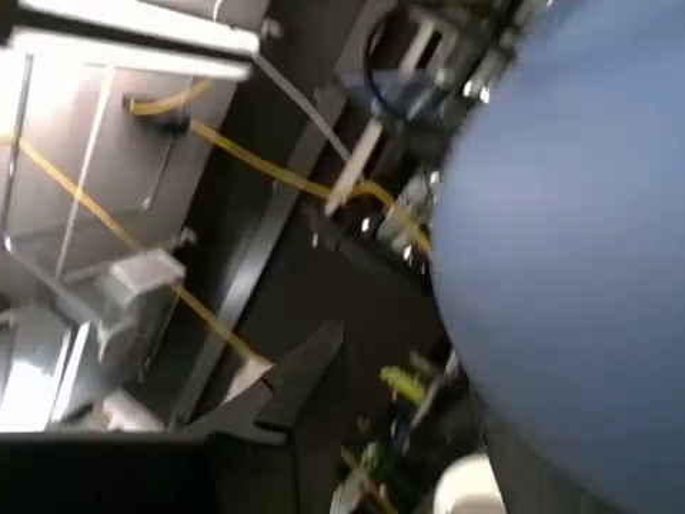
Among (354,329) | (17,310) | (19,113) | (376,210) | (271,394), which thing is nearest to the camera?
(271,394)

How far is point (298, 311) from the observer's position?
3379 millimetres

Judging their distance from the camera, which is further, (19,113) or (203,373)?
(203,373)

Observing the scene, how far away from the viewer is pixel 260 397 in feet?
0.222

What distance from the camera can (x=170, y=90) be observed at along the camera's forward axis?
276.5 centimetres

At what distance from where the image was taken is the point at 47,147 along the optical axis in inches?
93.76

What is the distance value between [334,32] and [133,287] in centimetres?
206.4

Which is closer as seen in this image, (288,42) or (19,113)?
(19,113)

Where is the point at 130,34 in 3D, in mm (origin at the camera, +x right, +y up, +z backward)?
(-701, 734, -1542)

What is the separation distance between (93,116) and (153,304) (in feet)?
4.505

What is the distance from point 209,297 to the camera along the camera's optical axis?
354.0 centimetres

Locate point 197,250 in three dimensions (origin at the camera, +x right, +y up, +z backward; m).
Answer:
(-1.088, 0.047, -3.497)

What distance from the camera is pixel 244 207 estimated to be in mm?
3306

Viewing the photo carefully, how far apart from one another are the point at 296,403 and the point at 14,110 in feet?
8.732

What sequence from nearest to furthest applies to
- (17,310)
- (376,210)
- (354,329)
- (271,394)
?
(271,394)
(376,210)
(17,310)
(354,329)

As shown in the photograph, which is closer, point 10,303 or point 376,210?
point 376,210

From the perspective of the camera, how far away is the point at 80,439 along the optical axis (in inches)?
1.39

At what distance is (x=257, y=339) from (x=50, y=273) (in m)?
1.421

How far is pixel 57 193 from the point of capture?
8.492ft

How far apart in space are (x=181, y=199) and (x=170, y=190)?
167mm

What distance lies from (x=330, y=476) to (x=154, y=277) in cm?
344.8

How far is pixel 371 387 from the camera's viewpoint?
10.526ft

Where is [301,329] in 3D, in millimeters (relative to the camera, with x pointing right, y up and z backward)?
(-298, -530, -3399)
